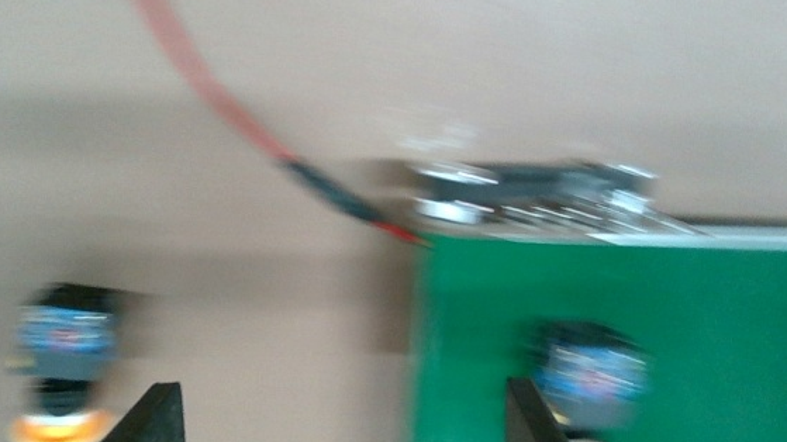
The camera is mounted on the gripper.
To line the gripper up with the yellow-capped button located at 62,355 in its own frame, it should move 149mm to the left and 31mm down.
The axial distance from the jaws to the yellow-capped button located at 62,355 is 103mm.
